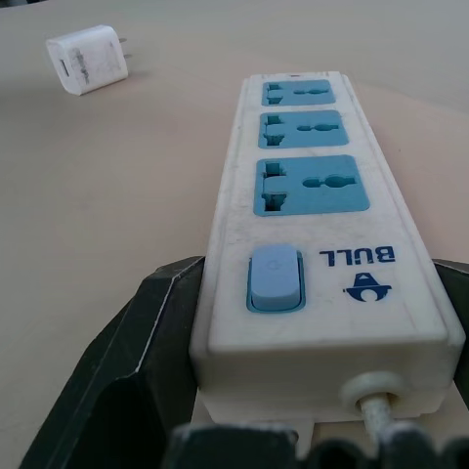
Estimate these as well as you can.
(1) Estimate the white charger @ (89,61)'s real width, not how big it looks in the image. Report lengths in cm. A rough figure will do.
Solution: 5 cm
(2) The white charger @ (89,61) is how far from the camera (cm)? A rough figure will do.
Solution: 29 cm
